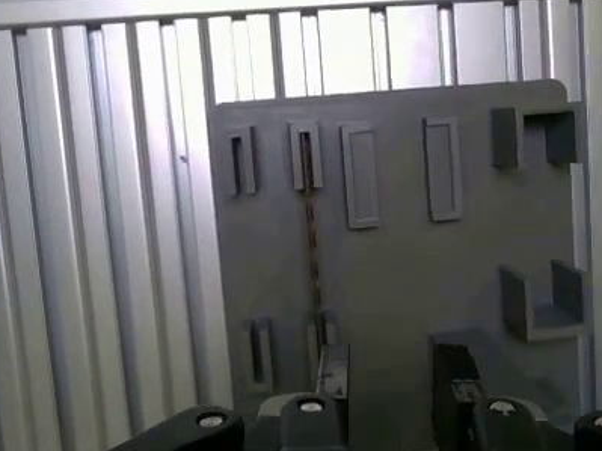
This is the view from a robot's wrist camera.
the spot at pixel (56, 9) z-depth	32.6 centimetres
sensor-to-spot at pixel (595, 385) distance	36.7 centimetres
real distance the spot at pixel (26, 195) to the spot at pixel (402, 299)	21.9 centimetres
estimated 3D distance, the spot at pixel (486, 272) to the spot at pixel (595, 385)	10.7 centimetres
range the spot at pixel (337, 91) to the spot at pixel (56, 9)	16.0 centimetres
